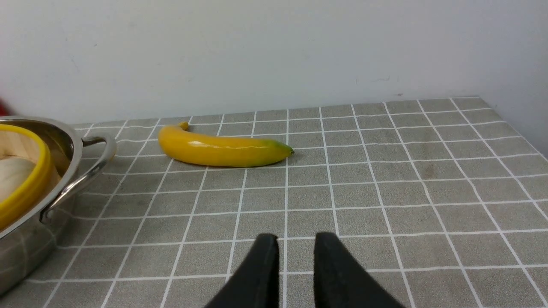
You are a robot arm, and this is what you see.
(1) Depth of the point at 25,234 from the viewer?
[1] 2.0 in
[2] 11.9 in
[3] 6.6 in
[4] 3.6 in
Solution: 2
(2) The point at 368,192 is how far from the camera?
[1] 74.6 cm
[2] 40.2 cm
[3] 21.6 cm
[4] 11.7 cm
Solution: 2
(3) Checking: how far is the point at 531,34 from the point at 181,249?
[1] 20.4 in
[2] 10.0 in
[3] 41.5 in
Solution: 1
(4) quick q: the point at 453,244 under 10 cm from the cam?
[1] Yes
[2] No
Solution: 2
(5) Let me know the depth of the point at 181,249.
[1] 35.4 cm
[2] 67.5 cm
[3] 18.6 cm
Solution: 1
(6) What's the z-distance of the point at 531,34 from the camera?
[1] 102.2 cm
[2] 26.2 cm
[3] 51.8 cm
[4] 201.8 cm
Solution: 3
